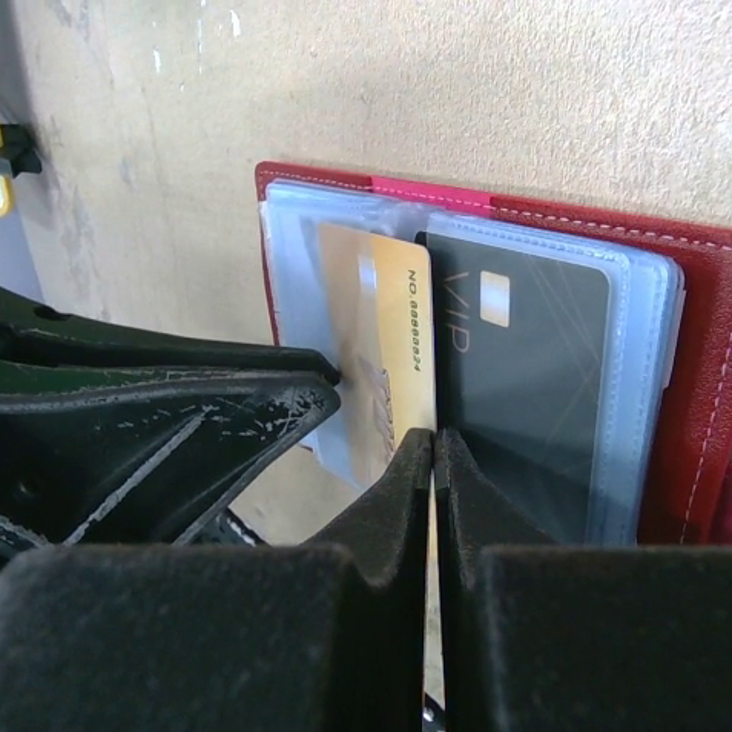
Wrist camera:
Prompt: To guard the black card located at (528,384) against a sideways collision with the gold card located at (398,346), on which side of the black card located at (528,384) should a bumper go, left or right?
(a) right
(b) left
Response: (b)

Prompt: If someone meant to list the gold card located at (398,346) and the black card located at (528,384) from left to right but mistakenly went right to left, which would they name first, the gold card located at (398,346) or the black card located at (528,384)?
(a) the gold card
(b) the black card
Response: (b)

